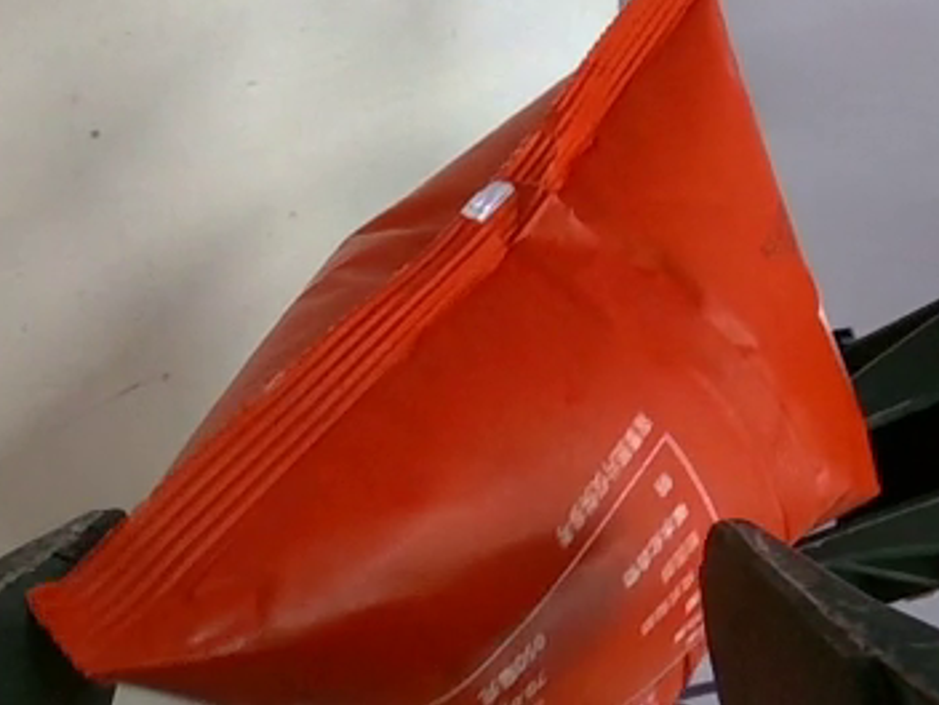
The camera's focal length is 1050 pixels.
the red chip bag located at [414, 551] lateral offset from jaws:
0.001 m to the right.
